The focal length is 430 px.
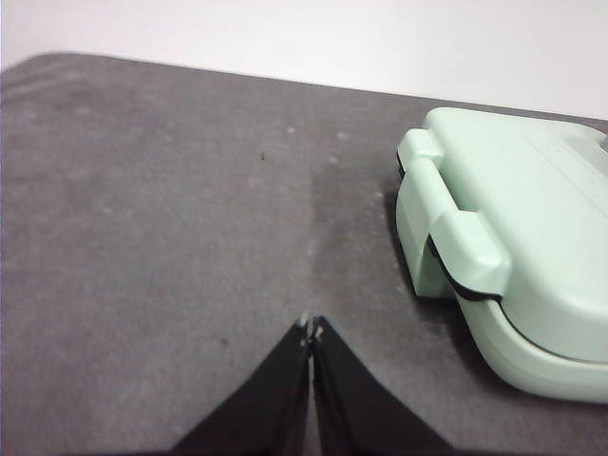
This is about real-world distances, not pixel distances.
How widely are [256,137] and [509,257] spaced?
1.139 feet

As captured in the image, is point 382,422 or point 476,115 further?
point 476,115

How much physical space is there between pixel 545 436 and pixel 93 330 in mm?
260

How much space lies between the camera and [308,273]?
0.319 m

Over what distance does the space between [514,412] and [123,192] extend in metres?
0.334

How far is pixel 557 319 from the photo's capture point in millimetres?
198

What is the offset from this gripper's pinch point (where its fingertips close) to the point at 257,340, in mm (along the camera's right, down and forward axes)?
(-33, 39, 140)

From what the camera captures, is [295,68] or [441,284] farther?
[295,68]

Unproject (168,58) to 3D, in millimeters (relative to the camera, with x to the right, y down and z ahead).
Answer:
(-218, -261, 664)

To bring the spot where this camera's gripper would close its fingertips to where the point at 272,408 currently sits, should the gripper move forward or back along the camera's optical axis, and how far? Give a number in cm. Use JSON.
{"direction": "back", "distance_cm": 4.6}

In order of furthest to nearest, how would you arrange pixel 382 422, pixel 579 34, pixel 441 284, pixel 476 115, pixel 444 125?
1. pixel 579 34
2. pixel 476 115
3. pixel 444 125
4. pixel 441 284
5. pixel 382 422

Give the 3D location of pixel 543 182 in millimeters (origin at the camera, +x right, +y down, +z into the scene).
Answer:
(149, -29, 278)

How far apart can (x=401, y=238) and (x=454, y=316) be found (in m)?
0.072

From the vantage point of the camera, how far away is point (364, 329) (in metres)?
0.280

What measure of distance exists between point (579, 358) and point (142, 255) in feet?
0.899

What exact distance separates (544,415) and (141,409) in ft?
0.717

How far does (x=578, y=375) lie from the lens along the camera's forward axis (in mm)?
213

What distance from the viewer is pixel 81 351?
242 millimetres

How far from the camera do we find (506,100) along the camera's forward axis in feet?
2.355

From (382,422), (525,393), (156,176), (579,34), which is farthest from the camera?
(579,34)

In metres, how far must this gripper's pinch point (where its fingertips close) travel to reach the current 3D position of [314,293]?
0.180

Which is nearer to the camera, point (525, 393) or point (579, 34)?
point (525, 393)

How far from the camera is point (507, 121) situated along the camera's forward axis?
0.372m

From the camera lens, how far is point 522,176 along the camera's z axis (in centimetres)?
28.3

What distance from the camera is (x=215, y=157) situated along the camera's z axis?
448mm

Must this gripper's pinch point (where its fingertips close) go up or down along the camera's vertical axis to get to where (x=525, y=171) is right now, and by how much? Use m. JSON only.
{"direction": "up", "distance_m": 0.068}

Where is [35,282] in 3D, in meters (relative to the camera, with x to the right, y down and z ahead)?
(-0.177, 0.035, 0.279)
